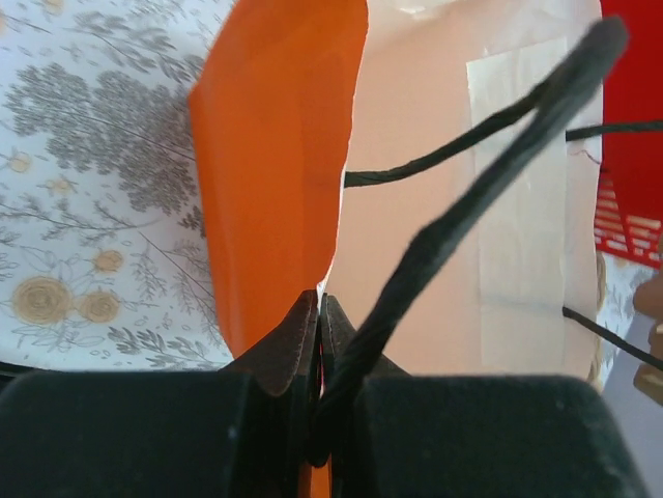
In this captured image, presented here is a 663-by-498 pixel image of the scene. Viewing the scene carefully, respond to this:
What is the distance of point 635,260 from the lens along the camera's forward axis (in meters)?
0.46

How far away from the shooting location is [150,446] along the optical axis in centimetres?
3.0

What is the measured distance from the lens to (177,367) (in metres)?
0.37

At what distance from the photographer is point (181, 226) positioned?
35.1 cm

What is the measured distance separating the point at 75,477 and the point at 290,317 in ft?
0.28

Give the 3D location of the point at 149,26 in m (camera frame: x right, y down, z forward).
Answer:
(-0.135, -0.175, 0.311)

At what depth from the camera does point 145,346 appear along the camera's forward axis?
14.09 inches

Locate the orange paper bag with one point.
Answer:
(275, 176)

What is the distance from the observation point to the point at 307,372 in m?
0.08

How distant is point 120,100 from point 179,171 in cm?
6.8

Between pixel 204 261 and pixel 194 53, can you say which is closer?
pixel 194 53

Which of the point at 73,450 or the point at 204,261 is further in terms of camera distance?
the point at 204,261

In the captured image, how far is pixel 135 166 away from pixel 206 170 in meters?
0.07

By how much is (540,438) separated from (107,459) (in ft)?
0.11

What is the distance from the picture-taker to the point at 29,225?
303 mm

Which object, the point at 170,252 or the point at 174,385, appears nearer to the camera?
the point at 174,385

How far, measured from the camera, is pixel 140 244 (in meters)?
0.34

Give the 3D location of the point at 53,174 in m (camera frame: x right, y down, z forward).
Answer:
(-0.204, -0.059, 0.303)
